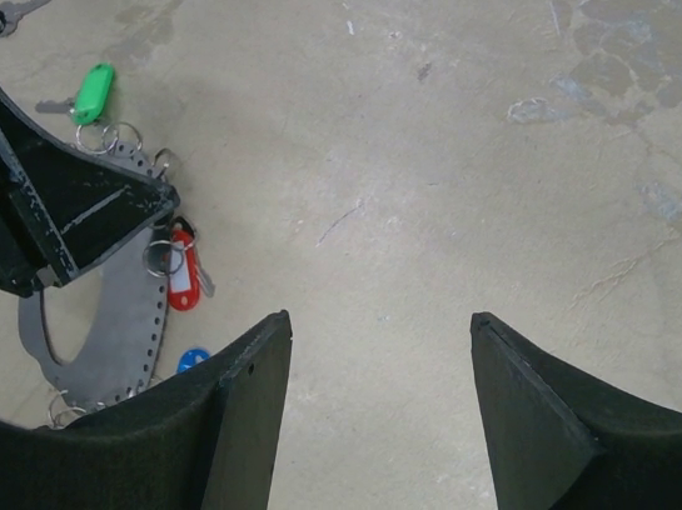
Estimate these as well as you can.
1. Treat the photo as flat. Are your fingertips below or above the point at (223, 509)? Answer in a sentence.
In the photo, the fingertips are above the point at (223, 509).
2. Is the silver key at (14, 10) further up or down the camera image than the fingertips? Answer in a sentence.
The silver key at (14, 10) is further up in the camera image.
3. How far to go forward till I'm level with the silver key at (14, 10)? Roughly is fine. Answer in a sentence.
The gripper's remaining advance to be level with the silver key at (14, 10) is 29 cm.
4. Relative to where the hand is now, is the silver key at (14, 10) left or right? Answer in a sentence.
Relative to the end effector, the silver key at (14, 10) falls on the left.
